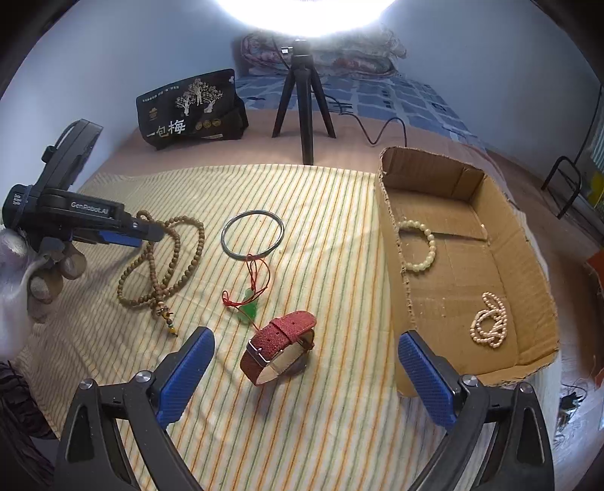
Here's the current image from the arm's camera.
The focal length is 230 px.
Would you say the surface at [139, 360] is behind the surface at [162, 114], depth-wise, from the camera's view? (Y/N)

N.

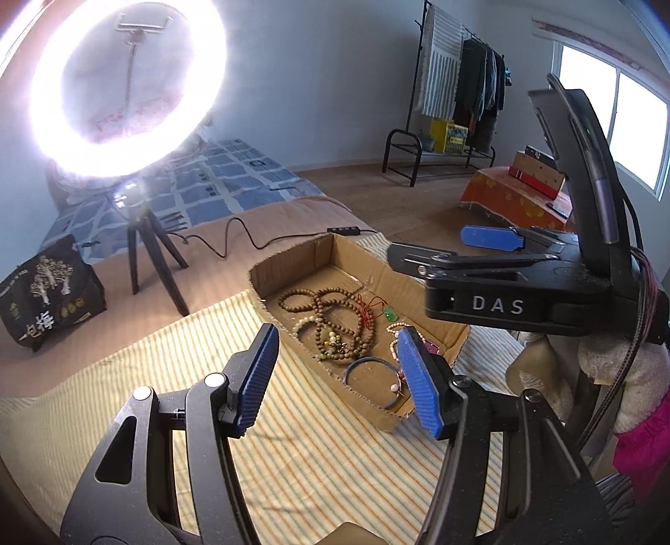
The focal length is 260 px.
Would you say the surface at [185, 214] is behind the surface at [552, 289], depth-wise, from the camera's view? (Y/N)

Y.

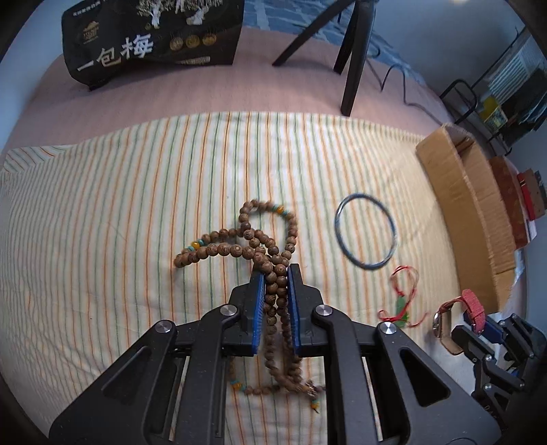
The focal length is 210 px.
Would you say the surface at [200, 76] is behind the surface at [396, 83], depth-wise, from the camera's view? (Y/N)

N.

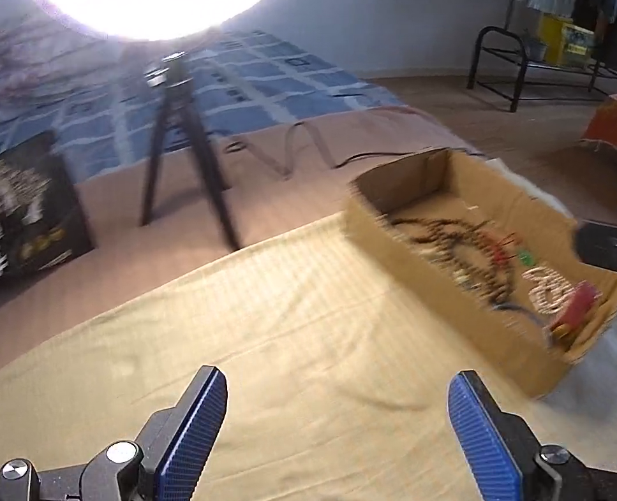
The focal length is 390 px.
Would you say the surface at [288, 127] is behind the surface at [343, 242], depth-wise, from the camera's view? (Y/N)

Y.

